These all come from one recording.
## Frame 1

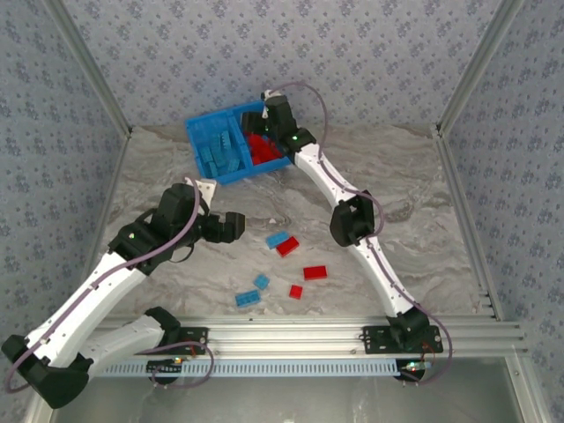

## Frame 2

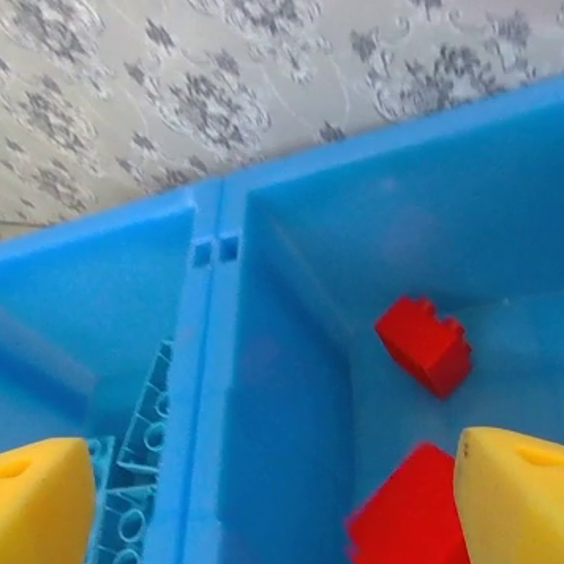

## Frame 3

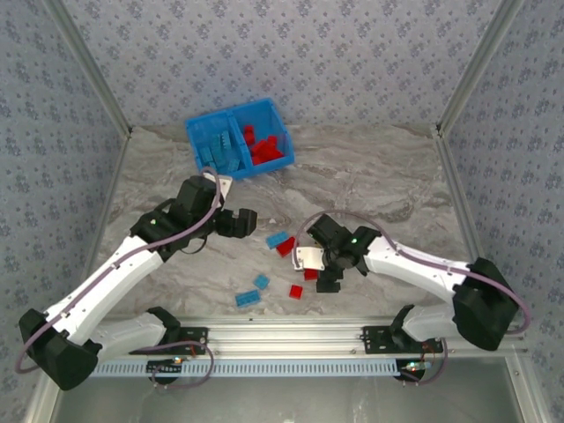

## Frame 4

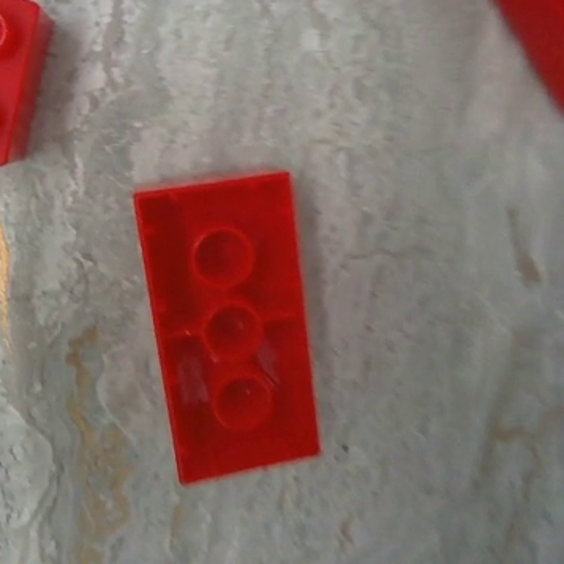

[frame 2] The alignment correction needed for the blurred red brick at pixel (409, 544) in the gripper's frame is 2 inches right and 4 inches down.
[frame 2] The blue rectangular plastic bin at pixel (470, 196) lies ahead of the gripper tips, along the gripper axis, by 5 inches.
